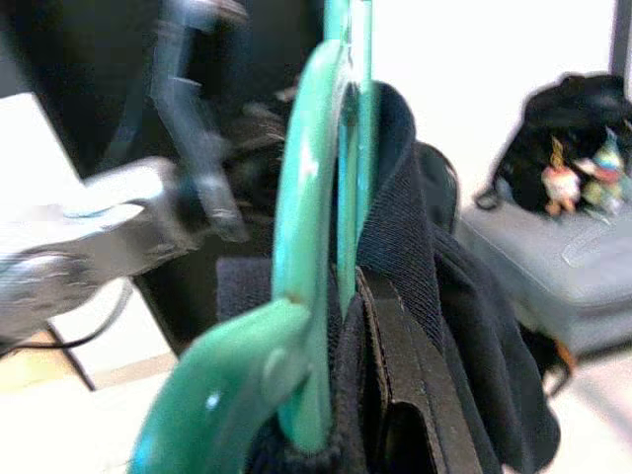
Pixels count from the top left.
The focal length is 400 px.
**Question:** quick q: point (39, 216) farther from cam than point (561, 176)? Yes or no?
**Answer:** no

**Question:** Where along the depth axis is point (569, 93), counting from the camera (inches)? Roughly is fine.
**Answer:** Point (569, 93) has a depth from the camera of 40 inches.

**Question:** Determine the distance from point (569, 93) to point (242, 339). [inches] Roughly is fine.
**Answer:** The direct distance between point (569, 93) and point (242, 339) works out to 48 inches.

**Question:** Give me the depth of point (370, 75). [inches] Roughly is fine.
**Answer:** In this image, the depth of point (370, 75) is roughly 5 inches.

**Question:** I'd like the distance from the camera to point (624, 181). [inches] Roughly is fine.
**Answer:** Point (624, 181) sits 40 inches from the camera.

